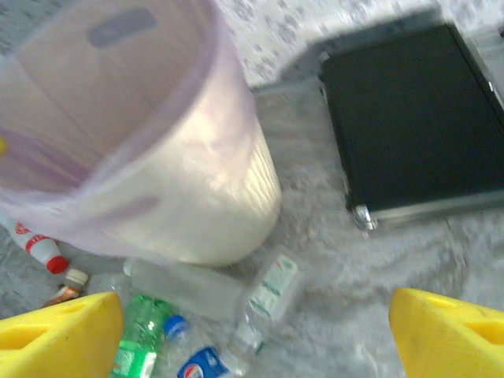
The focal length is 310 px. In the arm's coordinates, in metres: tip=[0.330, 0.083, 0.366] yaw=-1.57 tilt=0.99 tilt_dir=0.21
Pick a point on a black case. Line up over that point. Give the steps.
Black case: pixel (418, 118)
Where the gripper would land: (340, 346)
Offset right in the image ≈ 0.148 m
Offset up in the image ≈ 0.270 m
Image right, in the arm's axes = (cos(yaw), sin(yaw)) = (cos(-1.57), sin(-1.57)) = (0.001, -1.000)
Image up, in the arm's axes = (-sin(yaw), cos(yaw)) = (1.000, 0.001)
Move = offset right × image right + offset up × image up = 0.148 × (0.001, -1.000) + 0.270 × (1.000, 0.001) = (0.270, -0.148) m
Target = tip + move = (0.330, 0.083) + (0.270, -0.148) = (0.600, -0.065) m
Length of the move = √(0.270² + (-0.148)²) = 0.308 m
Lined up already (within 0.02 m)? 0.308 ≥ 0.02, so no
